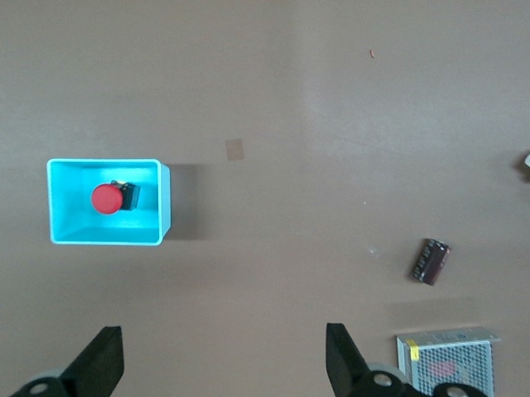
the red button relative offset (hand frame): left: 6.5 in, up: 1.8 in and forward: 10.3 in
